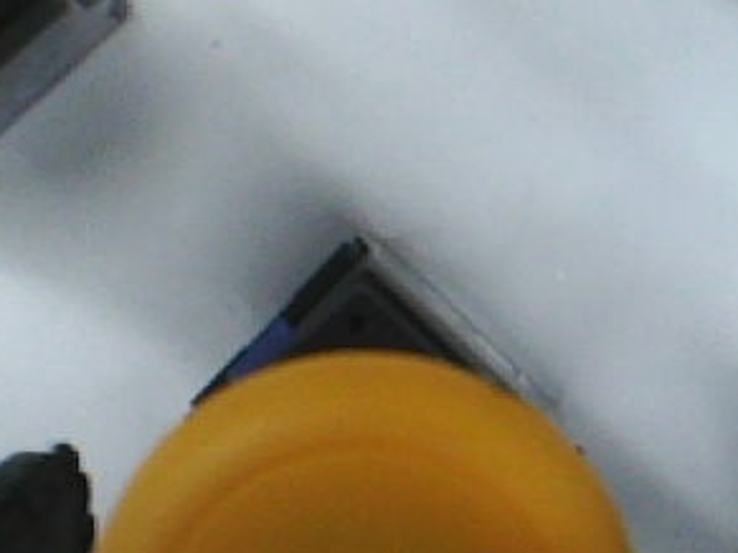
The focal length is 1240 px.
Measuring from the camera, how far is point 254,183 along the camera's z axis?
0.514 ft

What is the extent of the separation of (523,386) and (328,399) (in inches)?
2.91

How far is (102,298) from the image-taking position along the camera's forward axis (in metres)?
0.159

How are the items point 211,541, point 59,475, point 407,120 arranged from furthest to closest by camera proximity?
point 407,120
point 59,475
point 211,541

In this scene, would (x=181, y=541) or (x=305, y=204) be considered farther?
(x=305, y=204)

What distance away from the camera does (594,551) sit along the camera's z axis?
84 millimetres

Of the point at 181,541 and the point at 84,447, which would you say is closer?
the point at 181,541

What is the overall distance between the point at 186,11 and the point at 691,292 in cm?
7.2

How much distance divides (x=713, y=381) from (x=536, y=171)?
3.5 cm

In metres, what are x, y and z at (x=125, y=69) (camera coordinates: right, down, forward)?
(-0.030, -0.026, 0.156)

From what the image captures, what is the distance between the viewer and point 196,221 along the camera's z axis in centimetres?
15.7

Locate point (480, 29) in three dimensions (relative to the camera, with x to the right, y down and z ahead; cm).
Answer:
(1.4, -3.1, 15.3)

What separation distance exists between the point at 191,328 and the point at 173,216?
14 millimetres

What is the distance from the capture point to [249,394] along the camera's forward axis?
87 millimetres

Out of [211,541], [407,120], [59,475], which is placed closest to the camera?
[211,541]

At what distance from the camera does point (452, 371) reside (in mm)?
87

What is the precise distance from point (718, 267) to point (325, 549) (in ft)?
0.286

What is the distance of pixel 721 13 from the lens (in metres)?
0.152

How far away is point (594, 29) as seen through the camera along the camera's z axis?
15.3cm

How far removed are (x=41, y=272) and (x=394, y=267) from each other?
0.150 ft

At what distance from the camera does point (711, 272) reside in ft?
0.509

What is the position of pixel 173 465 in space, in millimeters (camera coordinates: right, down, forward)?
(-13, 13, 87)

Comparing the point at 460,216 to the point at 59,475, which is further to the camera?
the point at 460,216
